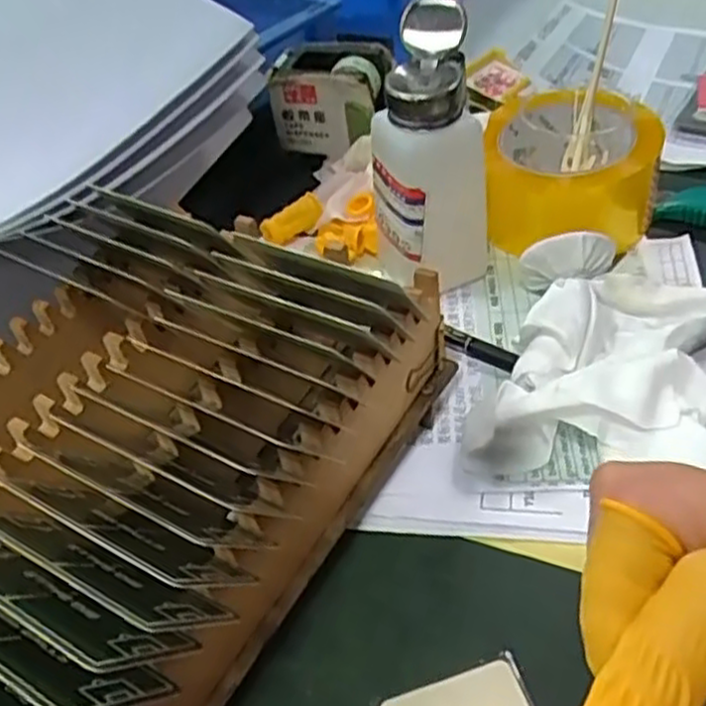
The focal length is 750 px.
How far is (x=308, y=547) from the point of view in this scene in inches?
12.28

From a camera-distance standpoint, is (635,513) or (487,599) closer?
(635,513)

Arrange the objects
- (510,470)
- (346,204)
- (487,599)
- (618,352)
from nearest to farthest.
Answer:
(487,599) < (510,470) < (618,352) < (346,204)

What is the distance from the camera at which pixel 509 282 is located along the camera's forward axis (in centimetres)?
44.2

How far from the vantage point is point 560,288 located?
39.8cm

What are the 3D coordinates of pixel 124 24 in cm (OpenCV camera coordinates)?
(-14.2, -20.5, 46.5)

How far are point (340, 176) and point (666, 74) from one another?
0.263 metres

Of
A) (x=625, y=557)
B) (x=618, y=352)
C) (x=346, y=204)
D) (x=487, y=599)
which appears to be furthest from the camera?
(x=346, y=204)

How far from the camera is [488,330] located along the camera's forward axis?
1.380 ft

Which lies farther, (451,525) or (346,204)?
(346,204)

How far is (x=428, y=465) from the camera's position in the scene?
361 millimetres

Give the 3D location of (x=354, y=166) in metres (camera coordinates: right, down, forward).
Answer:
(0.001, -0.130, 0.519)

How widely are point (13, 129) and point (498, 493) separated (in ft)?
1.335

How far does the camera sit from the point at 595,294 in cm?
40.4

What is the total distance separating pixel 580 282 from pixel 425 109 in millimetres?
122

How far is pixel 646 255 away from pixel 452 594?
0.248 m

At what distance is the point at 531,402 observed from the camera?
342mm

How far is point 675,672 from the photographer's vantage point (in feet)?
0.453

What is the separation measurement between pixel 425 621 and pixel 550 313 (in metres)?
0.168

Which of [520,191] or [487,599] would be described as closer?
[487,599]

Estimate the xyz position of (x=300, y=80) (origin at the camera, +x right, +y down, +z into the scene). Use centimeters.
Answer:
(-3.5, -18.3, 50.3)

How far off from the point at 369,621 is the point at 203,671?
0.233 ft

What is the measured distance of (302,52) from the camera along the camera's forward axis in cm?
52.1
